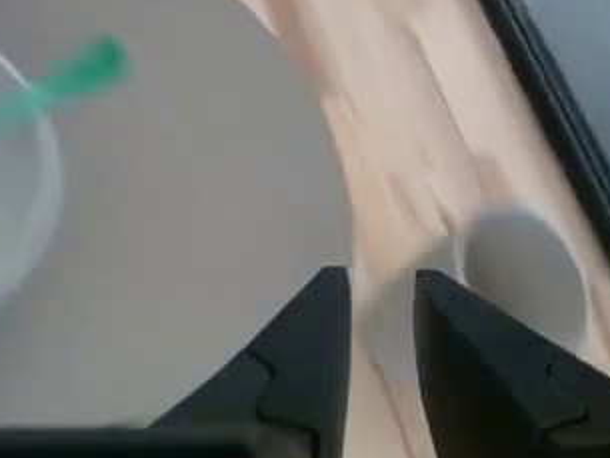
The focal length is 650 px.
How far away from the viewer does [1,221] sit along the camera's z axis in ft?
1.06

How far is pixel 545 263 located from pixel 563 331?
0.04 metres

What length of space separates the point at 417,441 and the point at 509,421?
327 millimetres

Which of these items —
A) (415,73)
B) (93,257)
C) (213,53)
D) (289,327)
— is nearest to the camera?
(289,327)

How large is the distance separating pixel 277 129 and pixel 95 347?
0.17 m

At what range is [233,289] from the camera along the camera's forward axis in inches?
14.18

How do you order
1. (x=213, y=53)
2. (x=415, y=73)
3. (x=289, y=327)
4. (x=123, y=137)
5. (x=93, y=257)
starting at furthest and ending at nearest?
(x=415, y=73) > (x=213, y=53) > (x=123, y=137) > (x=93, y=257) > (x=289, y=327)

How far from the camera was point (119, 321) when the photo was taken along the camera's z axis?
328mm

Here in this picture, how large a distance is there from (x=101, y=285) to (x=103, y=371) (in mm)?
43

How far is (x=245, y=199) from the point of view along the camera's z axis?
0.38m

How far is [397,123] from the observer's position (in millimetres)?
461

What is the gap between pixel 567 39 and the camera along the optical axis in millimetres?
2094

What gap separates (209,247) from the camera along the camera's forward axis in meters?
0.36

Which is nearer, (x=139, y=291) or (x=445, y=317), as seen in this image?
(x=445, y=317)

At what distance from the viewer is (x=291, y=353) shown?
75mm

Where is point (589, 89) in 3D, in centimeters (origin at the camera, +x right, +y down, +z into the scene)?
(91.9, -45.2, 203.9)

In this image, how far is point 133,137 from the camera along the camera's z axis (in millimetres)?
368

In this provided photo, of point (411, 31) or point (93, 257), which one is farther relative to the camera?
point (411, 31)

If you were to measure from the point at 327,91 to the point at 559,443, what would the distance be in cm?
40.3

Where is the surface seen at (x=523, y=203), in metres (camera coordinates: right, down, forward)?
(0.164, -0.020, 0.484)

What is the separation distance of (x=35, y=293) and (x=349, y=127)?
0.23 meters

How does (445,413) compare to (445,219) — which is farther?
(445,219)

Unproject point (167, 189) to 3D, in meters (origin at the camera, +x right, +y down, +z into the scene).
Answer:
(-0.077, -0.023, 0.366)
